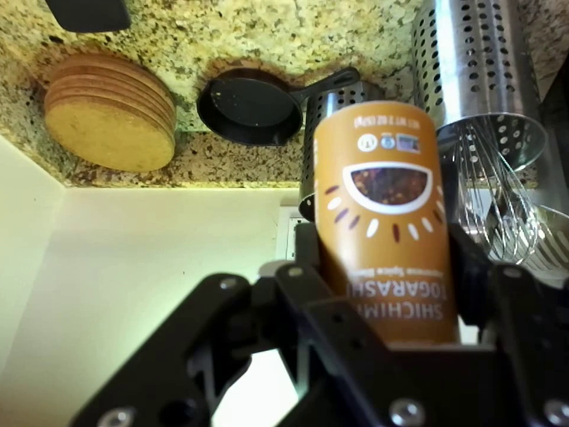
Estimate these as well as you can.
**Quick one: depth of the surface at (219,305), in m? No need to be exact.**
It's roughly 0.11 meters from the lens.

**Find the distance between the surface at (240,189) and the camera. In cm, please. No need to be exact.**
The depth is 73 centimeters.

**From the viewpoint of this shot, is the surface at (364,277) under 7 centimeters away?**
No.

